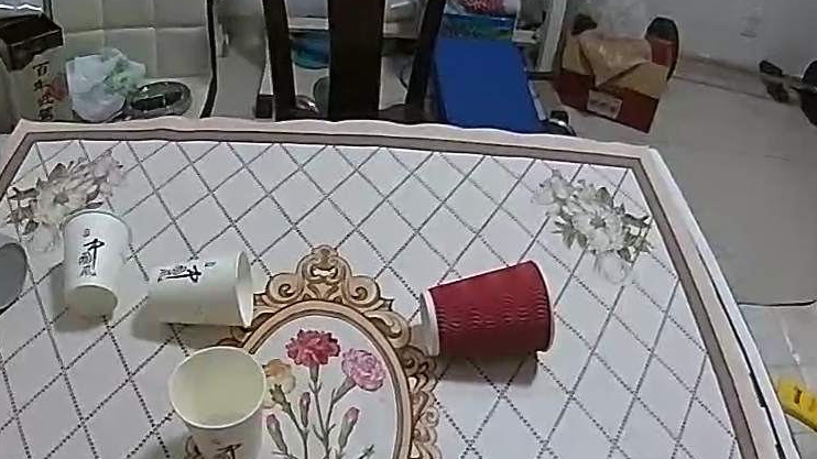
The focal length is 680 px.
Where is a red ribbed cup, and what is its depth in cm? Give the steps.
Pixel: (487, 310)
Opposite edges: (437, 327), (551, 304)
Size in the image = sqrt((551 - 437)^2 + (327 - 304)^2) = 116 px
Physical size ≈ 10.5 cm
Depth = focal length * physical size / size in the image = 680 * 10.5 / 116 = 61.6 cm
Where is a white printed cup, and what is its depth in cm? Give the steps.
Pixel: (200, 287)
Opposite edges: (199, 259), (199, 326)
Size in the image = 326 - 259 = 67 px
Physical size ≈ 6.2 cm
Depth = focal length * physical size / size in the image = 680 * 6.2 / 67 = 62.9 cm
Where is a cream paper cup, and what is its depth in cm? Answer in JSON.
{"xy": [219, 406], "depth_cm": 51.9}
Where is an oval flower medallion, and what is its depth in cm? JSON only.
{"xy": [329, 443], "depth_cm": 56.7}
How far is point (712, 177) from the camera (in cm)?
211.7
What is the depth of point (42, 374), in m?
0.605
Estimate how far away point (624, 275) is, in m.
0.718
